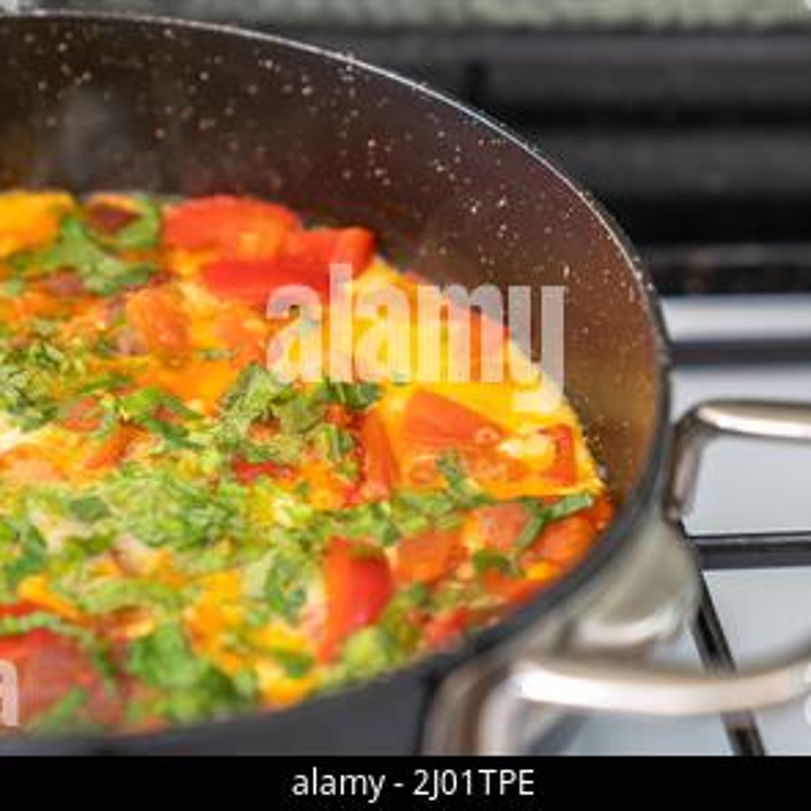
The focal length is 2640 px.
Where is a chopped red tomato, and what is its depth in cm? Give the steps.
Position in the image: (229, 226)
Edges: (163, 224), (298, 226)
Size in pixels = √((298 − 163)² + (226 − 224)²) = 135 px
Actual size ≈ 3.3 cm
Distance from the camera = focal length × actual size / size in pixels = 2640 × 3.3 / 135 = 64.5 cm
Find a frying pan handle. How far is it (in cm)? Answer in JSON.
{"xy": [801, 666], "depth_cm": 45.2}
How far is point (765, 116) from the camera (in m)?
0.719
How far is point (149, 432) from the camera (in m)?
0.575
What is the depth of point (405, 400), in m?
0.595
